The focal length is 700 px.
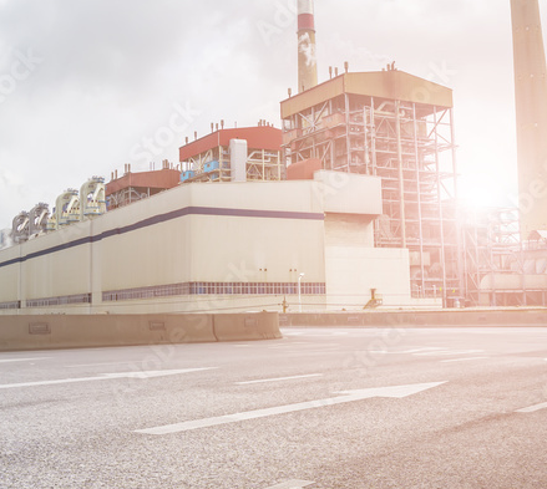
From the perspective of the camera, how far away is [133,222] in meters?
58.8

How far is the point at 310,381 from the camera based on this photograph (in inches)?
318

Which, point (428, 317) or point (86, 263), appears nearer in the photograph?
point (428, 317)

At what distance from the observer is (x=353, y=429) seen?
4.86 metres

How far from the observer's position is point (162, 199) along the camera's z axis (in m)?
55.1

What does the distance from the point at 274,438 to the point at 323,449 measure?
1.48 ft

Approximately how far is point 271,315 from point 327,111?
51.6m

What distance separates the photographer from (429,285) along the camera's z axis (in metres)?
68.3

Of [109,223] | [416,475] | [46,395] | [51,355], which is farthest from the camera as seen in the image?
[109,223]

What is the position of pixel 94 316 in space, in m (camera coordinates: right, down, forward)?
(-4.27, 1.74, 16.39)

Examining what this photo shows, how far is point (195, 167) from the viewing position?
7211 cm

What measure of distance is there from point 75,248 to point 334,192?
2601 centimetres

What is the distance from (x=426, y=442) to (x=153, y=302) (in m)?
52.5

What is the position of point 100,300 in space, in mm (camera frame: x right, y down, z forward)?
(-15795, 5184, 62904)

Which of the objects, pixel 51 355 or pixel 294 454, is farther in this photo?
pixel 51 355

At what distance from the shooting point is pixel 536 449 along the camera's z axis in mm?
4262

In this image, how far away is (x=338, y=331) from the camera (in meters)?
29.1

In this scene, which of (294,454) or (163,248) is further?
(163,248)

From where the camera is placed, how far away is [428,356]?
477 inches

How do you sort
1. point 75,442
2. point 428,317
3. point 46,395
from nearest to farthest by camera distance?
point 75,442 → point 46,395 → point 428,317

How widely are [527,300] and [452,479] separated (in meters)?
73.4

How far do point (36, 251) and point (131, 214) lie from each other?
2022cm

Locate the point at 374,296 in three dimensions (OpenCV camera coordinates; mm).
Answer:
(8009, 4311, 56353)
